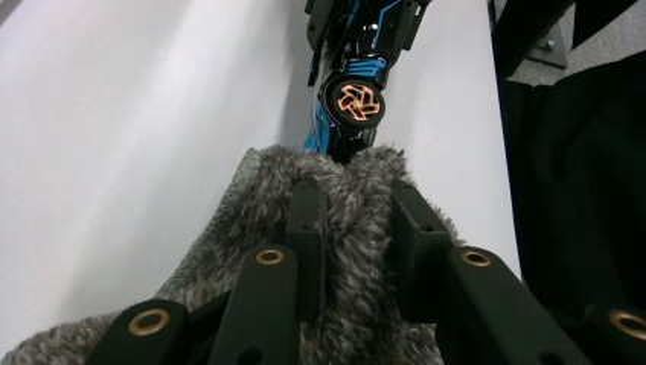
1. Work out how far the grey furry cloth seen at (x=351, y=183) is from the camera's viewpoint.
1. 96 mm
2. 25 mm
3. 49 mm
1.
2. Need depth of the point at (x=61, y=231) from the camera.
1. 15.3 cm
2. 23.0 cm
1.
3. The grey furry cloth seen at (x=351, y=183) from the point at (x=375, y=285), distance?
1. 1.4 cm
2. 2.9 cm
2.
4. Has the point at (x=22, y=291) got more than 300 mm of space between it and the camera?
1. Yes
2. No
2.
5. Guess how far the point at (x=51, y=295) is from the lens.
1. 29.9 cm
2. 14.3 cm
2.
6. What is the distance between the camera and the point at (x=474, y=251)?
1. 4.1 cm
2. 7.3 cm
2.
